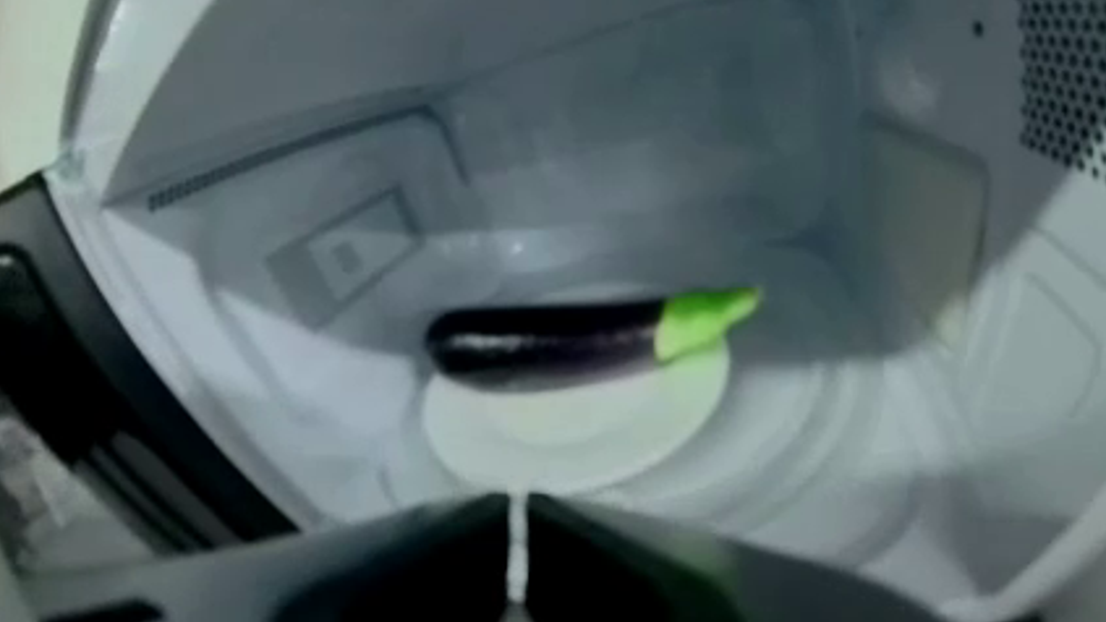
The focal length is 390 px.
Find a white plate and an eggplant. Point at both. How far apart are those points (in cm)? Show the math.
White plate: pixel (586, 437), depth ≈ 16.4 cm
Eggplant: pixel (534, 343), depth ≈ 17.8 cm
Difference in the image plane ≈ 4.5 cm
Depth difference = 17.8 - 16.4 = 1.4 cm
Straight-line distance = √(difference in the image plane² + depth difference²) = √(4.5² + 1.4²) = 4.7 cm
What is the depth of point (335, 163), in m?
0.22
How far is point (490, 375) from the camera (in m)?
0.19
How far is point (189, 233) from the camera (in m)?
0.14
